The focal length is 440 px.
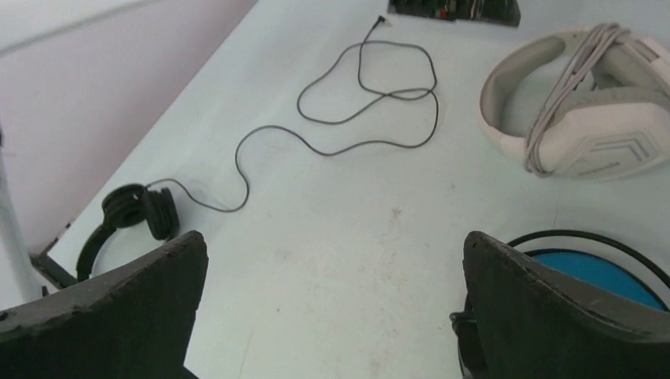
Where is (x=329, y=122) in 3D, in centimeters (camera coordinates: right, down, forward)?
(-0.8, -9.6, 62.3)

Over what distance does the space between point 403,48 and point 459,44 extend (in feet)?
0.275

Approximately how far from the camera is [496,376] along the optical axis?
0.389ft

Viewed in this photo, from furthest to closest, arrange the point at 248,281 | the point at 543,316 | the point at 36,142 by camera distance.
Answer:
1. the point at 36,142
2. the point at 248,281
3. the point at 543,316

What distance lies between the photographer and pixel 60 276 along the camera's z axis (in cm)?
65.3

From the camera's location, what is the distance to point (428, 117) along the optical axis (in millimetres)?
566

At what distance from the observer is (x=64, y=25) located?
0.859ft

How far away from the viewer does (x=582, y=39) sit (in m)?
0.477

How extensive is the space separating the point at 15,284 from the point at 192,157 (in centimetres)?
35.4

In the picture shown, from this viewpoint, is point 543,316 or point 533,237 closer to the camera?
point 543,316

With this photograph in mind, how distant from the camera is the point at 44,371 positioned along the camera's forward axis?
6.8 centimetres

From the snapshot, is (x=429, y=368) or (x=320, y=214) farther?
(x=320, y=214)

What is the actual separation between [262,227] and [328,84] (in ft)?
0.821

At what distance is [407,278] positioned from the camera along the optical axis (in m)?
0.460

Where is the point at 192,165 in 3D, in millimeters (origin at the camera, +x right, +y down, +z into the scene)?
(-222, -37, 677)

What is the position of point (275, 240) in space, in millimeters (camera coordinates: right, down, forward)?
(-74, 64, 545)

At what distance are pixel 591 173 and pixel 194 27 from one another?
0.762 metres

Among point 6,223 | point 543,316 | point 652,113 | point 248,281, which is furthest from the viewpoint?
point 248,281

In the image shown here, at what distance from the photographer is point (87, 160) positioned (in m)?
0.773

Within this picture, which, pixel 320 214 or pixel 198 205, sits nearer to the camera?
pixel 320 214

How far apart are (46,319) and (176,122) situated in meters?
0.724

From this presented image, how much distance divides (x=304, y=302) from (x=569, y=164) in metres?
0.308

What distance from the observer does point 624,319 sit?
7.4cm
